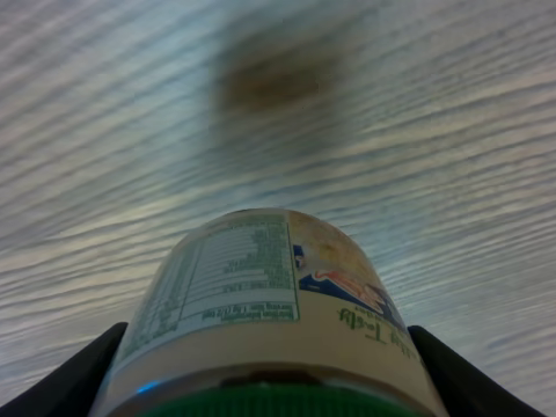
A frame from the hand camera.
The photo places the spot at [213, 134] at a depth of 18 centimeters.
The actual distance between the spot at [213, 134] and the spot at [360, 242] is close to 10 centimeters.
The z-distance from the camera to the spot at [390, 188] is 20 centimeters.
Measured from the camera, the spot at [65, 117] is 18 centimeters away.
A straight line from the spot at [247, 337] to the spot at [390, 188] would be 15 centimeters long.
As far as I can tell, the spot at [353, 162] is 19 centimeters from the camera.
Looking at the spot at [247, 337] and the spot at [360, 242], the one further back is the spot at [360, 242].
